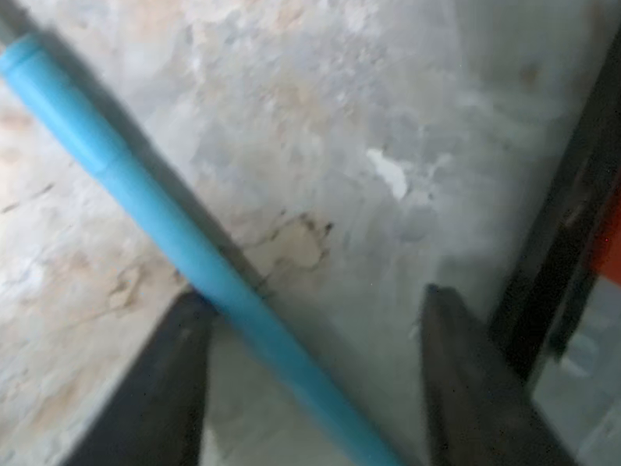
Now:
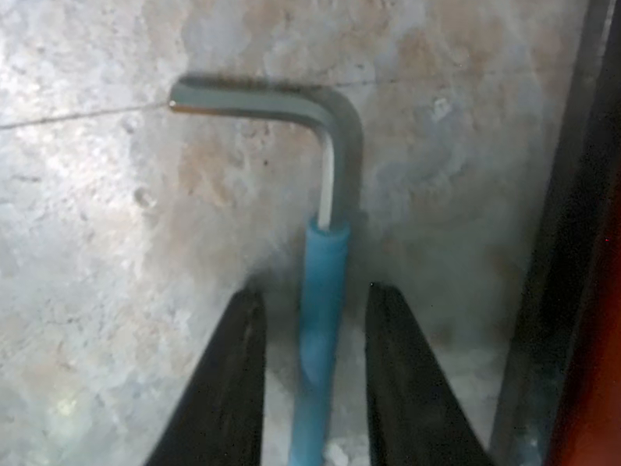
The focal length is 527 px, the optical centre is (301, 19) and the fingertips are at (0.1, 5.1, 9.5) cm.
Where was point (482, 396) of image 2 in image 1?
[545, 155]
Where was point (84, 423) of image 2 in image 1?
[162, 56]
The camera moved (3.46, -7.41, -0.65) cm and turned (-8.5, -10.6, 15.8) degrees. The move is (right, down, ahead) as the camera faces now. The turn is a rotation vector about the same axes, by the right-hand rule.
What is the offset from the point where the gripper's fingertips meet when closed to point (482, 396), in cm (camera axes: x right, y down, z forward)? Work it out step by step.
Same point in image 1: (545, 155)
Lens distortion: small
Corrected for the turn = (545, 155) rotated by (8.5, 10.6, -15.8) degrees = (690, -6)
Parallax in y = -6 - 396 = -402 px
Pixels from centre = -6 - 19 = -25 px
Depth = (focal length · move down - pixels from centre · move ahead) / parallax = (527 · (-7.41) - (-25) · (-0.65)) / (-402) = (-3905.07 - 16.25) / (-402) = -3921.32 / (-402) = 9.8 cm
Right of the camera ≈ 3.4 cm
Down from the camera ≈ 6.5 cm
Offset = (right, down, depth) - fingertips = (3.4, 6.5, 9.8) - (0.1, 5.1, 9.5) = (3.3, 1.4, 0.3) cm
Between the fingers? maybe
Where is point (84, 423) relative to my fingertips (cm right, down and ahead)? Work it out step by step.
Same point in image 1: (162, 56)
Lens distortion: small
Corrected for the turn = (162, 56) rotated by (8.5, 10.6, -15.8) degrees = (266, 1)
Parallax in y = 1 - 423 = -422 px
Pixels from centre = 1 - 19 = -18 px
Depth = (focal length · move down - pixels from centre · move ahead) / parallax = (527 · (-7.41) - (-18) · (-0.65)) / (-422) = (-3905.07 - 11.7) / (-422) = -3916.77 / (-422) = 9.3 cm
Right of the camera ≈ -3.9 cm
Down from the camera ≈ 6.7 cm
Offset = (right, down, depth) - fingertips = (-3.9, 6.7, 9.3) - (0.1, 5.1, 9.5) = (-4.0, 1.6, -0.2) cm
Between the fingers? maybe
